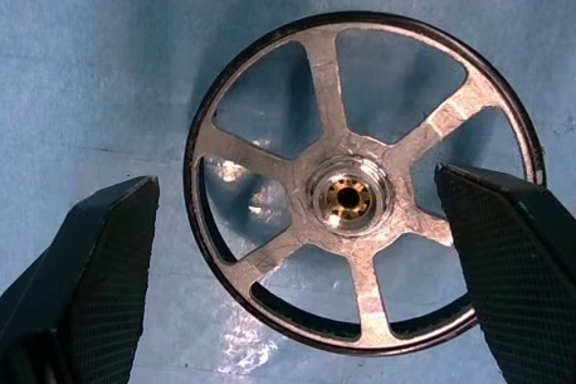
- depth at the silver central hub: 11 centimetres
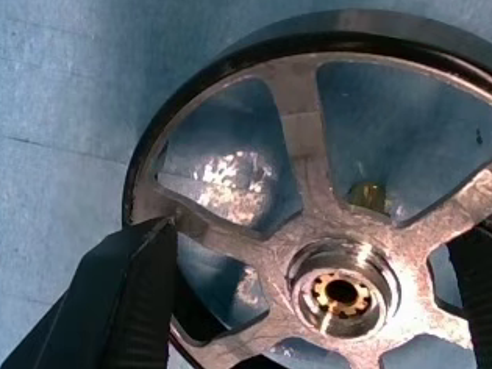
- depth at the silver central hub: 11 centimetres
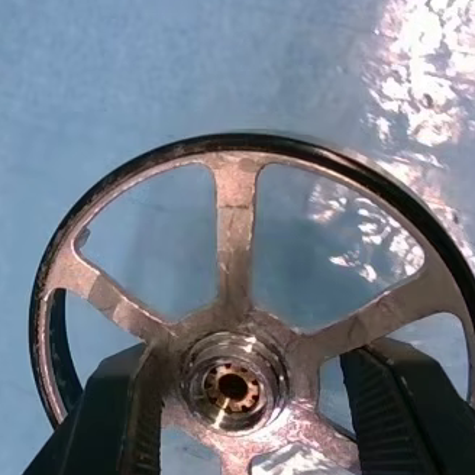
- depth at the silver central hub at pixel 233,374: 10 centimetres
